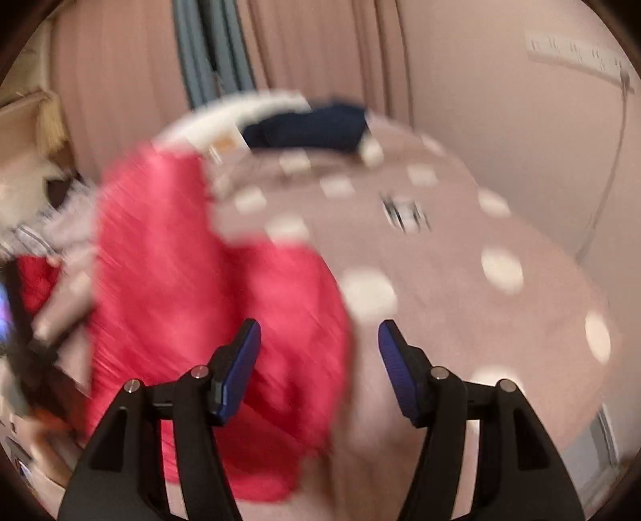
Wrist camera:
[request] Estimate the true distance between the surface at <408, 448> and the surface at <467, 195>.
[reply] ~44.7 cm
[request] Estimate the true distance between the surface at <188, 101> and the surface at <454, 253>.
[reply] ~145.2 cm
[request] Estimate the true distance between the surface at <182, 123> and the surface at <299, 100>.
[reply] ~43.7 cm
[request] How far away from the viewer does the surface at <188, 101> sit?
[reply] ~100.7 cm
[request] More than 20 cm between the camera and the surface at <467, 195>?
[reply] Yes
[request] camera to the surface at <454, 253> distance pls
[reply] ~31.4 cm
